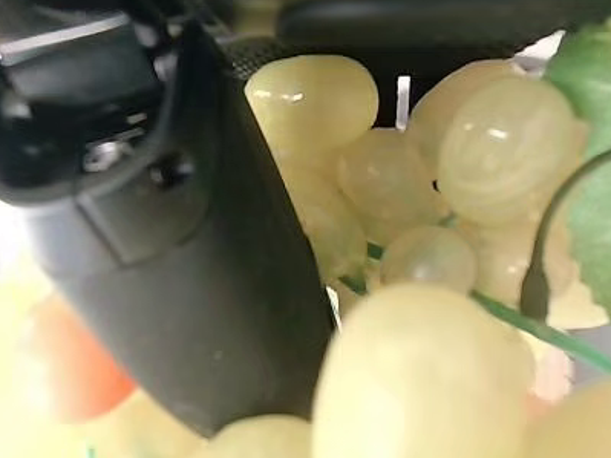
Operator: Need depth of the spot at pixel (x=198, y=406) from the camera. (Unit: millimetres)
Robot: 76
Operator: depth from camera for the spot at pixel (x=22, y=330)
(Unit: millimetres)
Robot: 83
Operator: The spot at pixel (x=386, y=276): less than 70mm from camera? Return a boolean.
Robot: false
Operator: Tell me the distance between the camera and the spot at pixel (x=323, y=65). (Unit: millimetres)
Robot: 95
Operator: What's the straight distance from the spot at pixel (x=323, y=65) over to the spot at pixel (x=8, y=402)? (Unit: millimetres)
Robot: 86
